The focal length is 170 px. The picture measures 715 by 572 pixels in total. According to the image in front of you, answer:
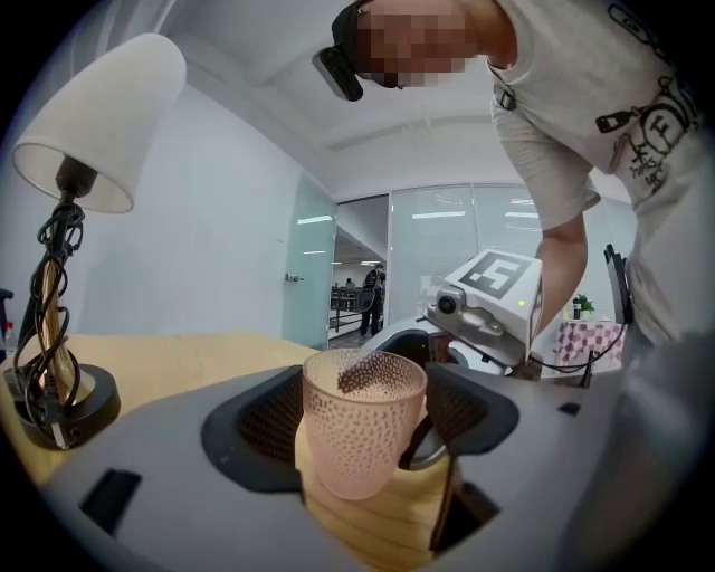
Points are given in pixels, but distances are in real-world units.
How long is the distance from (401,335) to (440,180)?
8.005 feet

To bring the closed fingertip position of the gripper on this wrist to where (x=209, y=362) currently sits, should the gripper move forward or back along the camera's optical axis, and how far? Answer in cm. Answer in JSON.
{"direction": "forward", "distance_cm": 13.3}

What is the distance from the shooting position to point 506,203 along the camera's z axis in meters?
1.579

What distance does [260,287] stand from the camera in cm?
152.9

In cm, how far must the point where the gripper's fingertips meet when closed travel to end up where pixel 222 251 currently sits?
161.0

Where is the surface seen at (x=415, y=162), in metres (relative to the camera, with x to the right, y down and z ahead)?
(0.766, -1.711, 1.982)

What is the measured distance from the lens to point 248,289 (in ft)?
4.621

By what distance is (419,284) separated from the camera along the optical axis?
1.994 metres

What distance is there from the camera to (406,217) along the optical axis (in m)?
2.044

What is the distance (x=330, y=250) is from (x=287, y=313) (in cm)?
117.5

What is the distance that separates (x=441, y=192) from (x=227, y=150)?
2405mm

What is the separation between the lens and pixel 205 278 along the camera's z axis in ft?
3.433

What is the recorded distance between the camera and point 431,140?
1869 millimetres

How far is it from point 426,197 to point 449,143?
96.1cm

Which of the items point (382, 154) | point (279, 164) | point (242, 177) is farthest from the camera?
point (382, 154)

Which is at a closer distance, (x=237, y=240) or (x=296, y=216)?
(x=237, y=240)

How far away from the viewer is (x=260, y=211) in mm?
1484

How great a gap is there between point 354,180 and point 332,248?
1105mm

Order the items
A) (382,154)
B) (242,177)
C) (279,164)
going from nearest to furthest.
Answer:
(242,177) < (279,164) < (382,154)

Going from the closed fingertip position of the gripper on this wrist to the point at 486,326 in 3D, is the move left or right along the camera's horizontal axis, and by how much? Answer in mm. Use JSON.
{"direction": "right", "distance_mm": 97}

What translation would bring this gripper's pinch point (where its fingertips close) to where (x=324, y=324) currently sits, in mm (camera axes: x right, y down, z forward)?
(-530, 528, 2309)

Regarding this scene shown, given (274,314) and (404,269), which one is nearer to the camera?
(274,314)

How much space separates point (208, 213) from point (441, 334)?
168.8 centimetres

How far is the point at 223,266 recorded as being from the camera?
46.99 inches

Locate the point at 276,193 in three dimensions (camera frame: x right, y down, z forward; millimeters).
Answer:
(-928, -1020, 1631)

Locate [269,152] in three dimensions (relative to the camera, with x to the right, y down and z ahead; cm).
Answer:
(-101.3, -149.5, 147.0)

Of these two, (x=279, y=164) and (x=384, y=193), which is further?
(x=384, y=193)
